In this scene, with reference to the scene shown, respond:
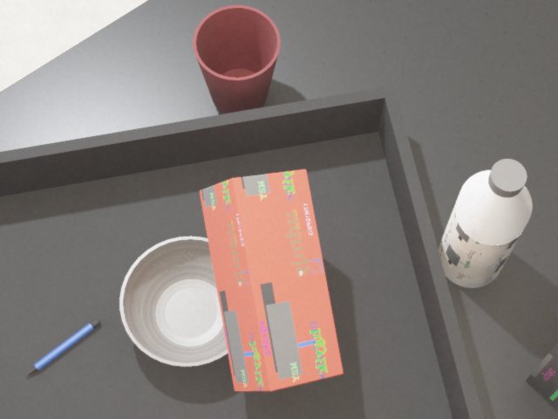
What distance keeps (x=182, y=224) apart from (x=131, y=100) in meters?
0.155

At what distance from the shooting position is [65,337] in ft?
3.427

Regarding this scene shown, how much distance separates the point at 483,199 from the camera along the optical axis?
36.68 inches

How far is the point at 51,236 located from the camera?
42.74 inches

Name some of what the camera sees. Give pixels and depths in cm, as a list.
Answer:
- bowl (174, 304): 105.4 cm
- cup (237, 55): 114.3 cm

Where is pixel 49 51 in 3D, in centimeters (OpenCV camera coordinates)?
(-44.3, -30.5, 210.0)

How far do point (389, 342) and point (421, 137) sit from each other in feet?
0.742

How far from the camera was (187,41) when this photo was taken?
1180 mm

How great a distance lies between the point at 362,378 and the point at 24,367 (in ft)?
1.050

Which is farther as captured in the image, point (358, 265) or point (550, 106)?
point (550, 106)

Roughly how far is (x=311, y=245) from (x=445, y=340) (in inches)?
5.90

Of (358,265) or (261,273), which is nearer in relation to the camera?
(261,273)

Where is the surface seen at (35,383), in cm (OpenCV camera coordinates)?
(-23.0, 16.4, 102.7)

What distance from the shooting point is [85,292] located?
3.486 ft

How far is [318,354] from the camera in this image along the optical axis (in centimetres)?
96.0

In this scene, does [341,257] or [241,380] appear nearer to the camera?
[241,380]

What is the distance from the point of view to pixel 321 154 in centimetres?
112.4

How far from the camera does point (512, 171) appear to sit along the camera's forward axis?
90.8cm
